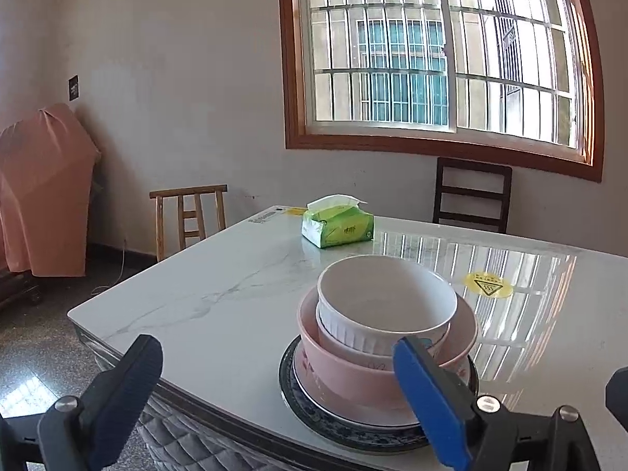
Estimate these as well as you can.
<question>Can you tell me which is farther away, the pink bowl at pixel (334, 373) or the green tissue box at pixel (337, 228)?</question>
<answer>the green tissue box</answer>
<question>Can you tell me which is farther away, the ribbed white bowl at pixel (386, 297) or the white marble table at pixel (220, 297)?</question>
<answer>the white marble table</answer>
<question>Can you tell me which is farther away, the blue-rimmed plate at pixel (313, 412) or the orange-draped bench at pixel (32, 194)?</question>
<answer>the orange-draped bench</answer>
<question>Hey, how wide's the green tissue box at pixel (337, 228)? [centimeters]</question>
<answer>15.6 cm</answer>
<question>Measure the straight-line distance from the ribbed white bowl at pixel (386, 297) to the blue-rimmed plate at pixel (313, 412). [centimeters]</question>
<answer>12.0 cm</answer>
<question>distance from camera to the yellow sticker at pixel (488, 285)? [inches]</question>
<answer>18.3 in</answer>
